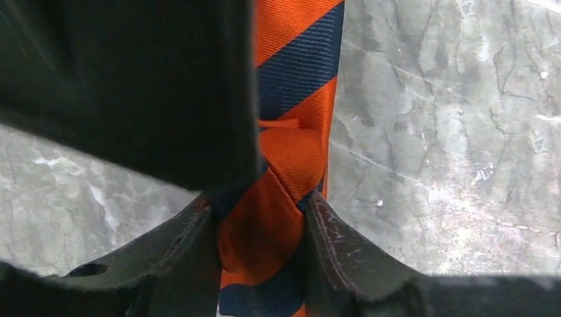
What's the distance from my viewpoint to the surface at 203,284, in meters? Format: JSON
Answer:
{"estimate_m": 0.103}
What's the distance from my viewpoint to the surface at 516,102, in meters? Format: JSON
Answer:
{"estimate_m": 0.154}
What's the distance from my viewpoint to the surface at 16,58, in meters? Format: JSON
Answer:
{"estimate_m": 0.050}
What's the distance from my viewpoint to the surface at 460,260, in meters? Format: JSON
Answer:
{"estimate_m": 0.159}
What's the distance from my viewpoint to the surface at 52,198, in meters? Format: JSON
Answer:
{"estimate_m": 0.164}
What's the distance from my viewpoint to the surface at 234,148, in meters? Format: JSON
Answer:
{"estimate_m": 0.070}
